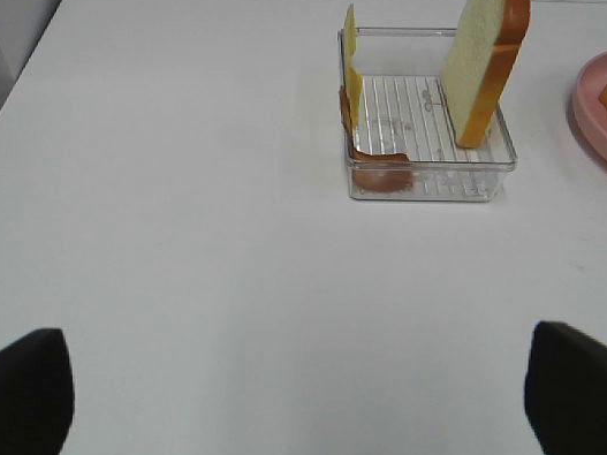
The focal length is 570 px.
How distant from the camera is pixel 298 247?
44.7 centimetres

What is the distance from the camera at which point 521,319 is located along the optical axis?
1.354 feet

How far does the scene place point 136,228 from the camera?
0.452m

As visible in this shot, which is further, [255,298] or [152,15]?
[152,15]

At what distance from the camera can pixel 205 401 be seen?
366mm

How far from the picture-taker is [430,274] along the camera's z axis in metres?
0.435

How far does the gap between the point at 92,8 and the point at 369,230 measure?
0.438 meters

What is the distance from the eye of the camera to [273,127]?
536mm

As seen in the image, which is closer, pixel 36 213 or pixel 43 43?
pixel 36 213

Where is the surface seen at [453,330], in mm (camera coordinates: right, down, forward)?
(106, 72, 405)

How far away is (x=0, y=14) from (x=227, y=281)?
0.368m

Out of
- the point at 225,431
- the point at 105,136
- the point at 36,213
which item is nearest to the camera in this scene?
the point at 225,431

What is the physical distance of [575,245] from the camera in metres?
0.458

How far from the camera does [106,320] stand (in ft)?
1.310

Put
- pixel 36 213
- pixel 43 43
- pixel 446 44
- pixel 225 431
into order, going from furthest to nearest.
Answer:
pixel 43 43, pixel 446 44, pixel 36 213, pixel 225 431

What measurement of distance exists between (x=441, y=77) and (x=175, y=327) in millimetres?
364

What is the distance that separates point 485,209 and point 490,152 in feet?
0.199

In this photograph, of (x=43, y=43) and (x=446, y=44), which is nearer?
(x=446, y=44)

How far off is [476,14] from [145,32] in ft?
1.157

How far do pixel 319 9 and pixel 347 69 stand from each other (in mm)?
203

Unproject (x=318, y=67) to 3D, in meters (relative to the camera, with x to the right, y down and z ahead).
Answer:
(0.016, -0.170, 0.599)

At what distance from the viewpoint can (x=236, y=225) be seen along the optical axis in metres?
0.459

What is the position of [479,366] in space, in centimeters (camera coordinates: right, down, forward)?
(11.9, 9.4, 38.8)
